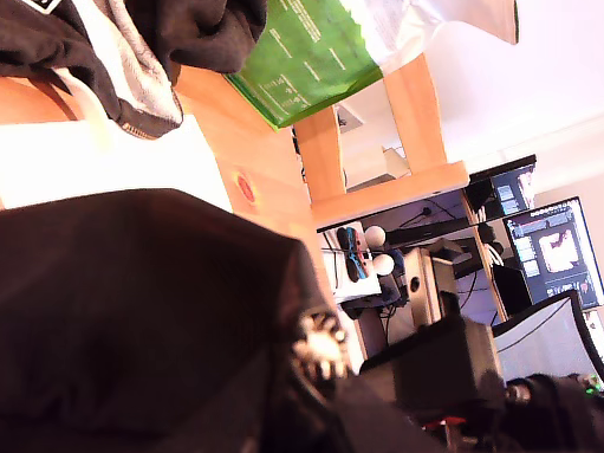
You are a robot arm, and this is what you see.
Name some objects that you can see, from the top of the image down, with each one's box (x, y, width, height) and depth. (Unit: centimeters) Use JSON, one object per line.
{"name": "wooden chair", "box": [295, 56, 174, 172], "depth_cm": 68.8}
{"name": "computer monitor", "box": [465, 155, 72, 65], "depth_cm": 283.7}

